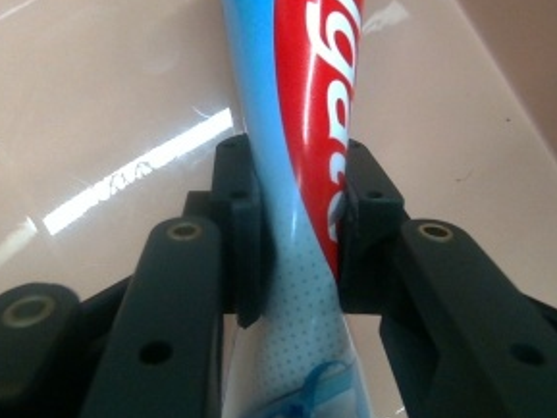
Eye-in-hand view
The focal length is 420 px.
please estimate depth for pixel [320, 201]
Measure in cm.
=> 9.0
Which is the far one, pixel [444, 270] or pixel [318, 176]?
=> pixel [318, 176]
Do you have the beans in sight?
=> No.
